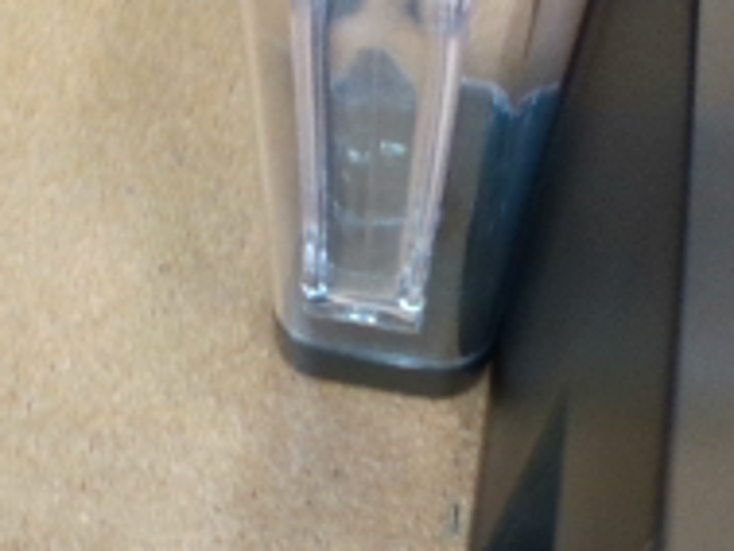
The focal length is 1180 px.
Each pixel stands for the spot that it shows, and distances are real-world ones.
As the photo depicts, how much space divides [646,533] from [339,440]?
0.932 feet

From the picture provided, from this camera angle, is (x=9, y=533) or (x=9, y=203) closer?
(x=9, y=533)

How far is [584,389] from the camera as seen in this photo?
196mm

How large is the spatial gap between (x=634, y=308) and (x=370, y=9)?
0.06m

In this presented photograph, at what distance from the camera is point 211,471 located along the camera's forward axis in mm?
405

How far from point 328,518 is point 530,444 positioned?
0.15m

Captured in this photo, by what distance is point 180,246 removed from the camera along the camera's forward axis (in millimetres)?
443

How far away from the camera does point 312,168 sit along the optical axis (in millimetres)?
214

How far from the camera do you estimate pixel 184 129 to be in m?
0.47

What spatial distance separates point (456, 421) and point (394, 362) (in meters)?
0.04

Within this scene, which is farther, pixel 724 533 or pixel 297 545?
pixel 297 545

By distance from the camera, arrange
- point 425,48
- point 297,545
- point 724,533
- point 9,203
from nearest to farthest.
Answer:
point 724,533
point 425,48
point 297,545
point 9,203

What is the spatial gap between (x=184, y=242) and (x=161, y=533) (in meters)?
0.11

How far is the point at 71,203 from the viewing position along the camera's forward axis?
1.479 ft

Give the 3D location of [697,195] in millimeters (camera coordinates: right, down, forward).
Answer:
(37, -9, 134)

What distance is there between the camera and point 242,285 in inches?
17.20

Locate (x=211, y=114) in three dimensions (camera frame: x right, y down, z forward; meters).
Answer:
(-0.061, -0.063, 0.470)

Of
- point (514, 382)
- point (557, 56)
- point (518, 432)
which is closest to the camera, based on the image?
point (557, 56)

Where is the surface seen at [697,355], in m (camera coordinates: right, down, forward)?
(0.034, 0.008, 0.121)

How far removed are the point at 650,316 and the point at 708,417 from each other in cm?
3.8

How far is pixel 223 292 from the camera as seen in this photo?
17.14 inches

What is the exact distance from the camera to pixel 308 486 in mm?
403

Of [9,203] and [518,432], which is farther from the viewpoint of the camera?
[9,203]
